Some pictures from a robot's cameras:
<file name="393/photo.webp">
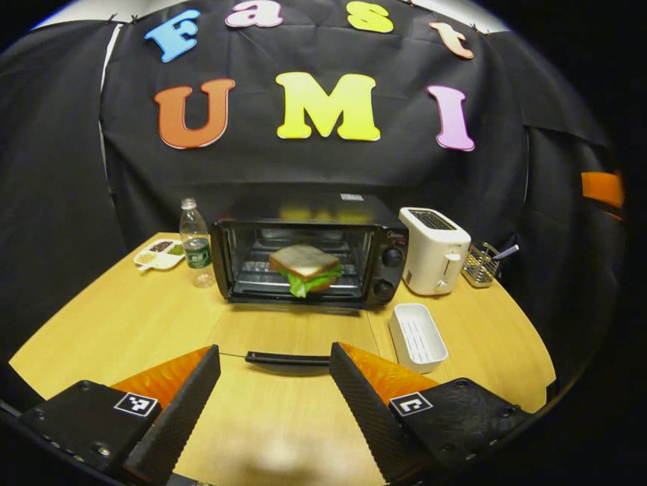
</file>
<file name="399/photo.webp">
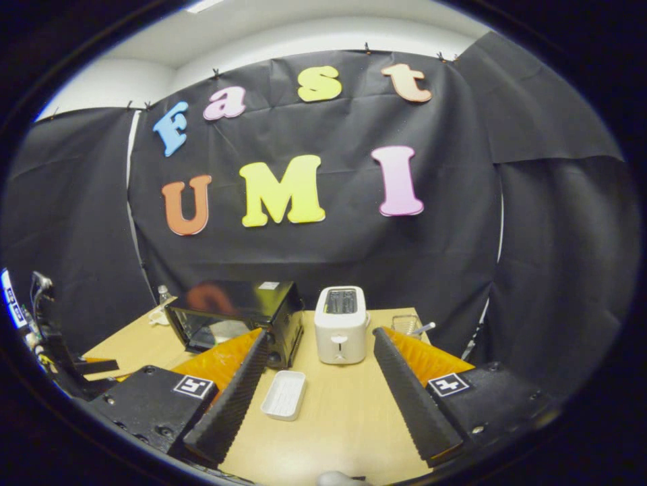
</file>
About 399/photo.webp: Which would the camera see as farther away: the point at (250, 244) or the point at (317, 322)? The point at (250, 244)
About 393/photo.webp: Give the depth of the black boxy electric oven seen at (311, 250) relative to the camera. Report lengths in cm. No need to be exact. Approximately 50 centimetres
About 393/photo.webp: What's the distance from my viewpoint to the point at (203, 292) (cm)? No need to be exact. Approximately 46 centimetres
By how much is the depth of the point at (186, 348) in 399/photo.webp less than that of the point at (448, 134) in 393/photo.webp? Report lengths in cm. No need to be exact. 23 centimetres
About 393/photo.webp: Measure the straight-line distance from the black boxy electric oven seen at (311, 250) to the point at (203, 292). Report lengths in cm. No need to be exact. Approximately 26 centimetres
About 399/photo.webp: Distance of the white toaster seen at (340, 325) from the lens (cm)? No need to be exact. Approximately 44 centimetres
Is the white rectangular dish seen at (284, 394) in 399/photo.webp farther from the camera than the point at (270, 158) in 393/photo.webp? No
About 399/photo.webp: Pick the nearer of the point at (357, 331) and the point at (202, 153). The point at (357, 331)
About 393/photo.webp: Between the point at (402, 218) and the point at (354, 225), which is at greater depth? The point at (402, 218)
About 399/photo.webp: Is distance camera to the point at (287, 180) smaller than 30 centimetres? No
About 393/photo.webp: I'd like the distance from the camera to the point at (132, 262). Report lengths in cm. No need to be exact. Approximately 53 centimetres
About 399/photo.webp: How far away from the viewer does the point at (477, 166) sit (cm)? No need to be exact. Approximately 66 centimetres
